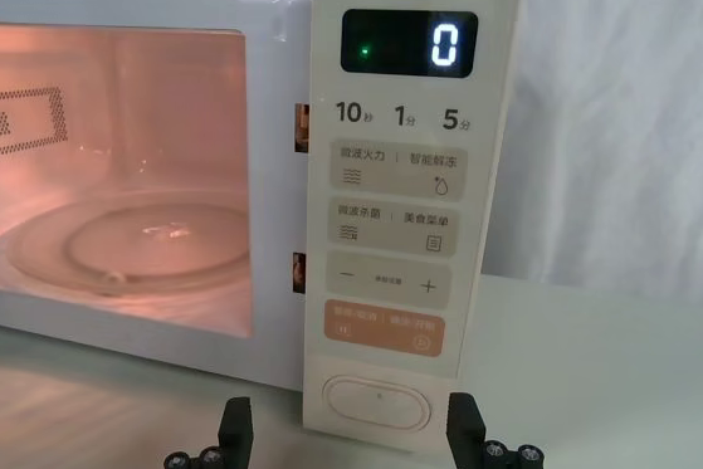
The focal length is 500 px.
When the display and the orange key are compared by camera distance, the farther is the orange key.
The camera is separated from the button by 0.262 m.
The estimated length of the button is 0.057 m.
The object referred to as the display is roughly 0.053 m long.
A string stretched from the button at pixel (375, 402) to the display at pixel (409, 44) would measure 0.176 m.
